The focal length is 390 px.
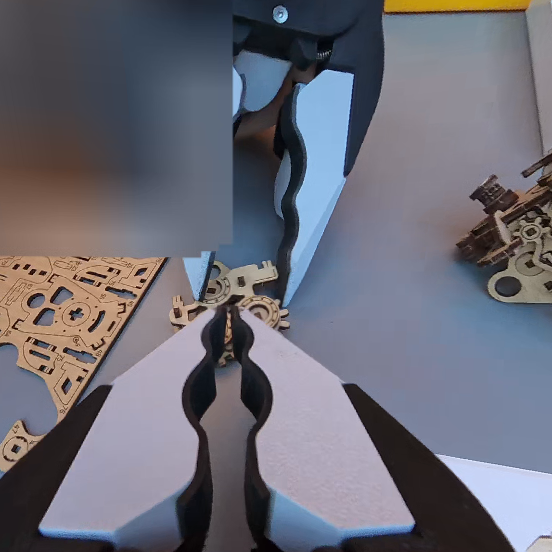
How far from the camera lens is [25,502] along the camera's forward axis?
0.188 ft

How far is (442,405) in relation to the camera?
0.166m

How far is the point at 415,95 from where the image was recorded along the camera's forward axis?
0.313 meters

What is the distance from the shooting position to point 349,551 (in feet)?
0.184

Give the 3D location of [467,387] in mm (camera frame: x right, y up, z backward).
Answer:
(81, -51, -171)

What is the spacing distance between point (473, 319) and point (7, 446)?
221 millimetres

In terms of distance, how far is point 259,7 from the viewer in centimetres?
17.0

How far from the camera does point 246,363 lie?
0.101 metres

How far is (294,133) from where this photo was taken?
184 millimetres

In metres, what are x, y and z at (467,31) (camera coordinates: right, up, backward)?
(0.144, 0.181, -0.365)

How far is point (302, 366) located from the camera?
101 millimetres

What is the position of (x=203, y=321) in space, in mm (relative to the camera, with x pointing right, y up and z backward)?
(-24, -16, -121)

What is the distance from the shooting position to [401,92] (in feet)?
1.035
